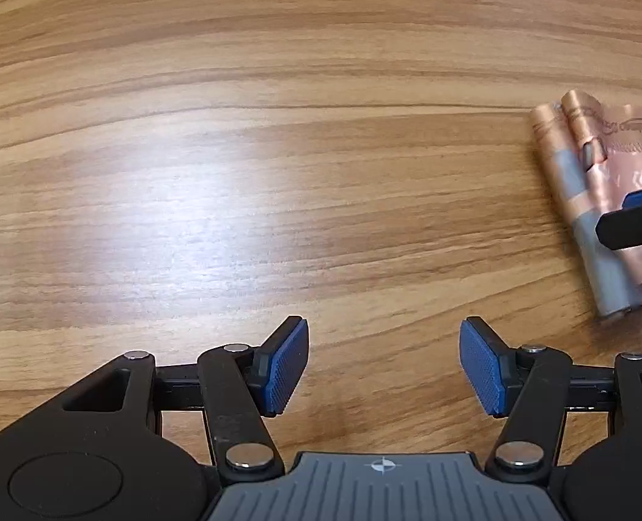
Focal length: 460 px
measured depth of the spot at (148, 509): 5.4 centimetres
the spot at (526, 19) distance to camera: 31.4 centimetres
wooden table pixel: (205, 190)
